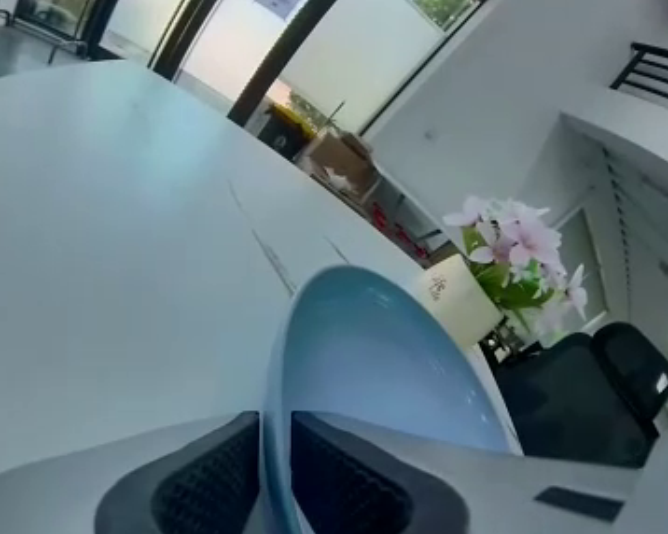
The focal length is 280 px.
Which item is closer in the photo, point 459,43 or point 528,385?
point 528,385

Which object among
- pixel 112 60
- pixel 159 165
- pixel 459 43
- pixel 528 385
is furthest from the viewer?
pixel 459 43

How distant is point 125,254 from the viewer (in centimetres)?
10.9

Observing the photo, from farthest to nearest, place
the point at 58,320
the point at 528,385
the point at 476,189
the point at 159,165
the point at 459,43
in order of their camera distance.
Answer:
the point at 476,189, the point at 459,43, the point at 528,385, the point at 159,165, the point at 58,320

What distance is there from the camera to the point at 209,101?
209.0 centimetres

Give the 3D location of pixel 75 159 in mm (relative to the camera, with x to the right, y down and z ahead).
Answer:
(-147, -66, 116)

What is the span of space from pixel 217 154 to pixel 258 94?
92.58 inches

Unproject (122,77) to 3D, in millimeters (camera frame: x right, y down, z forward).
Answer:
(-218, -211, 216)

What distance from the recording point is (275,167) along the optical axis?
336 millimetres

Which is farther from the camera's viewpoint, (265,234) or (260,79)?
(260,79)

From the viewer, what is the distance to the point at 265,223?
22.4cm

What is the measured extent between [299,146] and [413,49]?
4.305 feet

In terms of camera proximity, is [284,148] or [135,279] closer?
[135,279]

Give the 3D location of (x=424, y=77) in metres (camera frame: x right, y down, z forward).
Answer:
(0.764, -1.485, 2.014)

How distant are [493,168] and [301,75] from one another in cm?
189.2

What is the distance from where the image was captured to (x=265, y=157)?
0.337 meters

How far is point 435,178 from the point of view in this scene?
2471mm

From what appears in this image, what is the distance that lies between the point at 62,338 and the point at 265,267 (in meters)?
0.128

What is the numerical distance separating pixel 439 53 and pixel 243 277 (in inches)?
106.63

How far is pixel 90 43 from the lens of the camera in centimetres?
146.7

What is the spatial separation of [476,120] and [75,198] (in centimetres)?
276.2

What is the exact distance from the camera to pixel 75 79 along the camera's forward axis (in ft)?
0.514

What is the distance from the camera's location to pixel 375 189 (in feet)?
7.023
